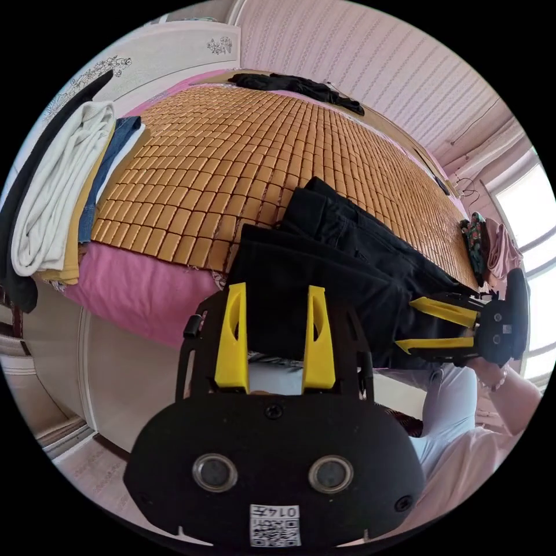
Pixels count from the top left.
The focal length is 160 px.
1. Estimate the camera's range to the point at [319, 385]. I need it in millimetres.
roughly 60 mm
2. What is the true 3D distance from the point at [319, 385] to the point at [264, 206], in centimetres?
roughly 24.1 cm
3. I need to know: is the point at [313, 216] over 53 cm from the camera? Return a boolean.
false
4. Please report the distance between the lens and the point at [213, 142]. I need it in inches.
roughly 10.1 in
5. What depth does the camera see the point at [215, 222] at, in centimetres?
roughly 21.2 cm
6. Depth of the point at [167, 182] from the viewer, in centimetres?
roughly 21.4 cm
